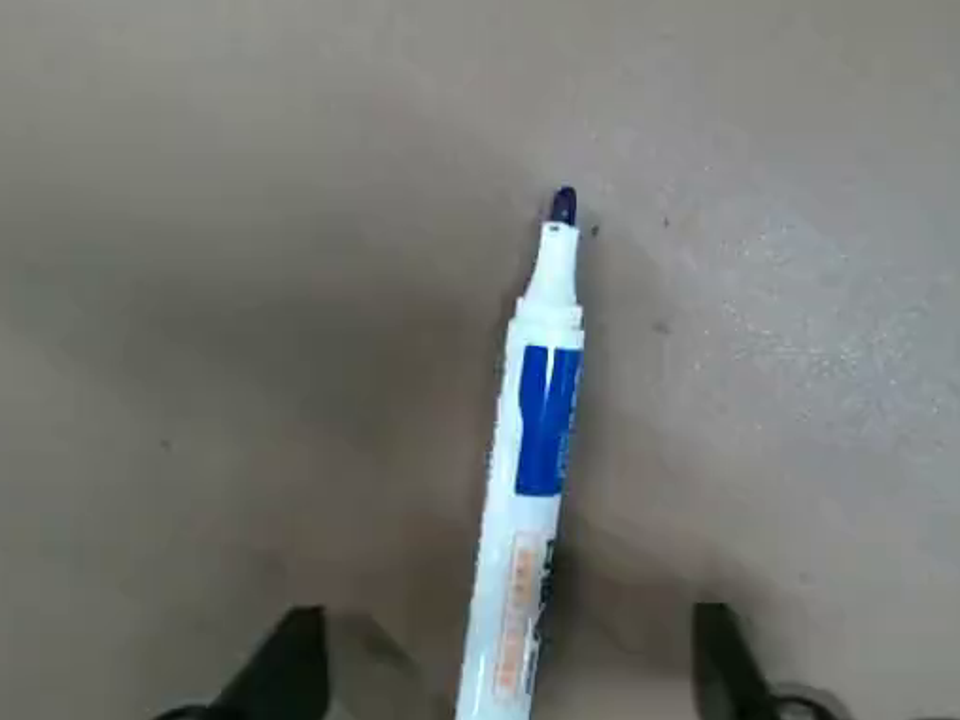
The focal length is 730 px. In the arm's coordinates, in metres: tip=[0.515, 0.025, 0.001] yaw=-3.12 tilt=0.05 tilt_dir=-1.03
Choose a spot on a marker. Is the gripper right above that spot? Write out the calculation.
Marker: pixel (524, 531)
Spot straight below the gripper: (516, 620)
Gap right in the picture ≈ 0.004 m
Gap up in the picture ≈ 0.024 m
Picture right, in the arm's axes = (cos(yaw), sin(yaw)) = (cos(-3.12), sin(-3.12)) = (-1.000, -0.022)
Picture up, in the arm's axes = (-sin(yaw), cos(yaw)) = (0.022, -1.000)
Move = gap right · picture right + gap up · picture up = 0.004 · (-1.000, -0.022) + 0.024 · (0.022, -1.000) = (-0.003, -0.024) m
Target = tip + move = (0.515, 0.025) + (-0.003, -0.024) = (0.512, 0.001) m
Distance to move = √((-0.003)² + (-0.024)²) = 0.024 m
Lined up (within 0.02 m)? 0.024 ≥ 0.02, so no
